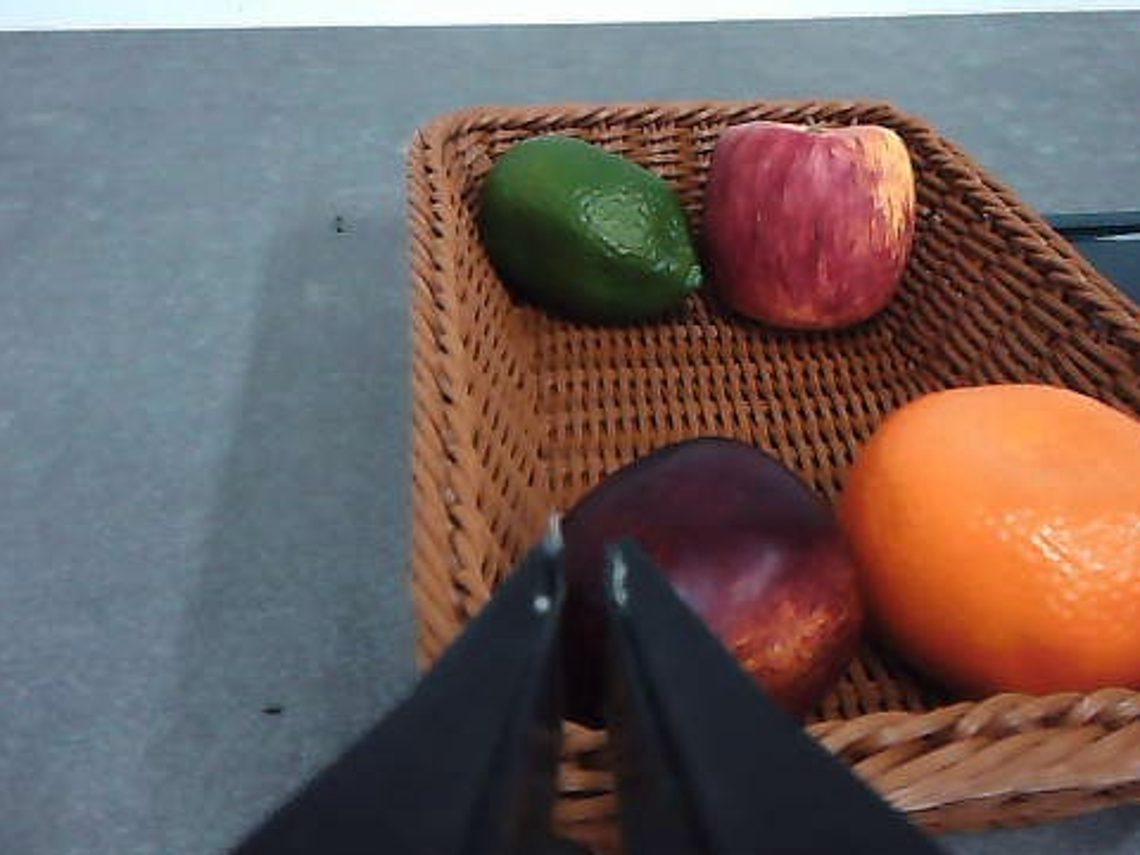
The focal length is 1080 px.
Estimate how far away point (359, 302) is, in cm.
41.1
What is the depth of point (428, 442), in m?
0.238
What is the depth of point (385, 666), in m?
0.266
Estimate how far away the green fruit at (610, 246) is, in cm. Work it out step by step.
Real span ≈ 8.1 cm
Endpoints: (484, 183), (695, 288)
Apparent span = √((695 − 484)² + (288 − 183)²) = 236 px
Distance = focal length × real span / apparent span = 1080 × 8.1 / 236 = 37.1 cm
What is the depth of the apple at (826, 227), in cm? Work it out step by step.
Real span ≈ 6.8 cm
Endpoints: (703, 222), (912, 231)
Apparent span = √((912 − 703)² + (231 − 222)²) = 209 px
Distance = focal length × real span / apparent span = 1080 × 6.8 / 209 = 35.1 cm
